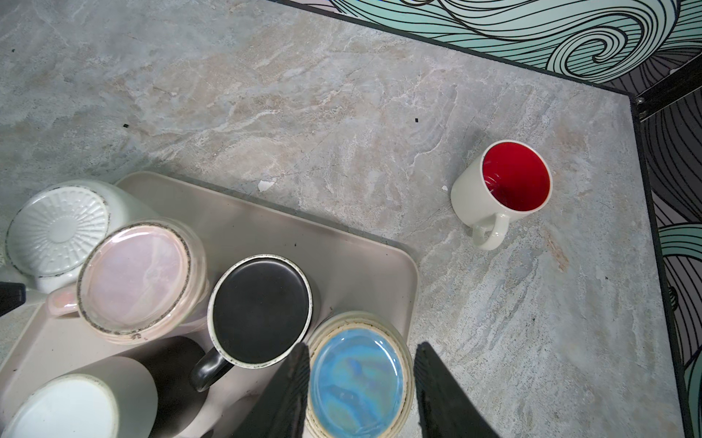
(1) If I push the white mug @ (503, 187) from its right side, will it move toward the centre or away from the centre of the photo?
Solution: toward the centre
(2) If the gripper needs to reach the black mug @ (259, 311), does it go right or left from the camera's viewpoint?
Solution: left
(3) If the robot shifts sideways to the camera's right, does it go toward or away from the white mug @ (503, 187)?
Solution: toward
